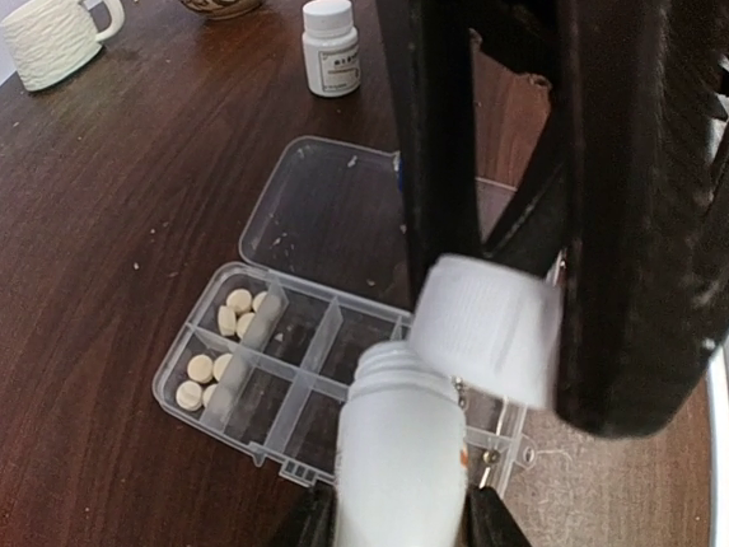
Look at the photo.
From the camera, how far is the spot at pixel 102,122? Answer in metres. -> Close to 0.279 metres.
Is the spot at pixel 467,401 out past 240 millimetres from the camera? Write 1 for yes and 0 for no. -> 0
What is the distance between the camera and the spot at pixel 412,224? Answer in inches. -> Roughly 2.5 inches from the viewpoint.
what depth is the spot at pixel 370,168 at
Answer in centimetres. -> Depth: 22.0 centimetres.
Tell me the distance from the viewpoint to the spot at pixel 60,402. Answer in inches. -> Close to 6.2 inches.
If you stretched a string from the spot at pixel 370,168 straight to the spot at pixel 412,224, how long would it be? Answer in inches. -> Estimated: 6.4 inches.
